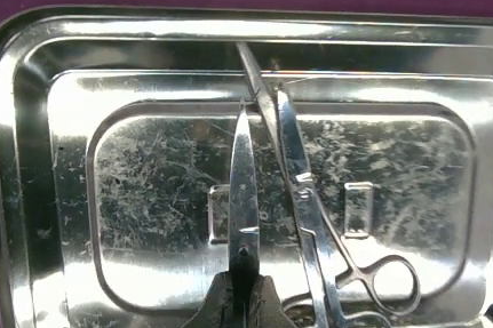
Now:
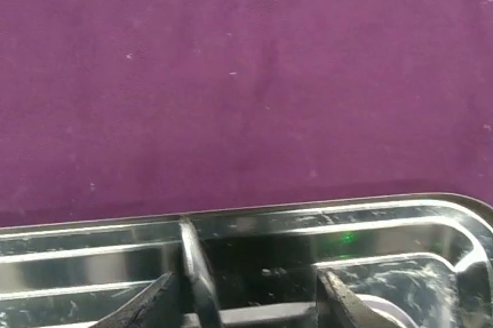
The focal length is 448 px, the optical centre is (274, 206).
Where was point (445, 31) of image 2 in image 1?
out of view
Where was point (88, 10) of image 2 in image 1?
out of view
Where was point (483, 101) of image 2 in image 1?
out of view
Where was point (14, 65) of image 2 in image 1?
out of view
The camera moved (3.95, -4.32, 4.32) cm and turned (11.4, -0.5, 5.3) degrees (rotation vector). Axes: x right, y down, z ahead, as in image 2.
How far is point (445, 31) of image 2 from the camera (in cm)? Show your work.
Same point in image 1: out of view, so can't triangulate
Estimated depth ≈ 16.2 cm
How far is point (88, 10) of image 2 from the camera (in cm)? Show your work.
Same point in image 1: out of view, so can't triangulate
Estimated depth ≈ 14.9 cm
